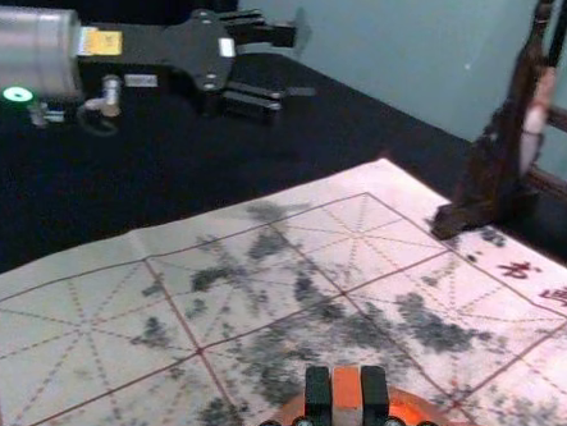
[request] What is the distance between the camera and point (x=255, y=131) in cm?
[reply] 55.7 centimetres.
[request] Depth to point (x=419, y=244), please. [cm]
[reply] 37.1 centimetres.
[request] Okay, how far behind point (x=96, y=266) does point (x=7, y=219) sit in cm?
[reply] 5.3 centimetres.
[request] Is point (x=405, y=10) located more distant from the camera compared to point (x=516, y=265)?
[reply] Yes.
[request] the depth at point (x=85, y=262) in cm?
[reply] 35.4 centimetres.
[request] Point (x=96, y=266) is how far from point (x=516, y=265) in cm?
[reply] 29.1 centimetres.
